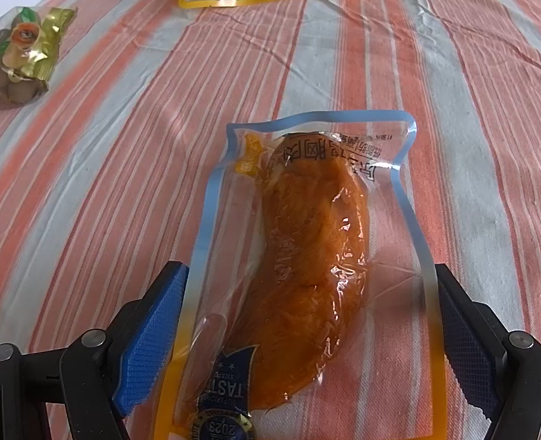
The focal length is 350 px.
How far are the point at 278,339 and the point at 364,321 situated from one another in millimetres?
33

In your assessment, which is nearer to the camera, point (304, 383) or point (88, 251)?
point (304, 383)

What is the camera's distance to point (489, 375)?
0.063 m

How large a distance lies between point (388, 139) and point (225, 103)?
0.084 metres

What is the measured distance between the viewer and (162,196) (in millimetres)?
146

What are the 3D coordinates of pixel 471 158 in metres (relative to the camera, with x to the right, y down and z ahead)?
(0.093, -0.026, 0.141)

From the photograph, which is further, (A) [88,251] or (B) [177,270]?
(A) [88,251]

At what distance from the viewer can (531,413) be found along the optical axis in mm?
45

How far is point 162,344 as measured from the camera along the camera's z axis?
0.096 meters

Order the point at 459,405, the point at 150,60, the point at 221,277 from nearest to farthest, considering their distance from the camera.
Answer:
the point at 459,405 < the point at 221,277 < the point at 150,60

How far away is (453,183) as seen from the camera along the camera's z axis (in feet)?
0.445

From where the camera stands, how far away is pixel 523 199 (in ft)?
0.420

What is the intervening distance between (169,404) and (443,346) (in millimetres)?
93

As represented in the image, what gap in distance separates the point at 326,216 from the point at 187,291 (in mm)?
57

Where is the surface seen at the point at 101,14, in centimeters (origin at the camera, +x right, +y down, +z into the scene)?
(-16.8, -18.6, 26.1)

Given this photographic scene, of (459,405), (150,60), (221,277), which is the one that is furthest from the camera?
(150,60)

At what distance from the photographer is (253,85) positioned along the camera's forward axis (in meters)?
0.178

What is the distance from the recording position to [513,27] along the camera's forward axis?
0.205m

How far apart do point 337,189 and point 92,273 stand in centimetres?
10.2

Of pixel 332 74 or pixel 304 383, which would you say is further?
pixel 332 74

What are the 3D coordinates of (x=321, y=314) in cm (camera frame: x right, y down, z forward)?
(1.4, 2.8, 9.8)

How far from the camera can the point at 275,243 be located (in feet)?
0.367

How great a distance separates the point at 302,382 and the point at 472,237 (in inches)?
3.36
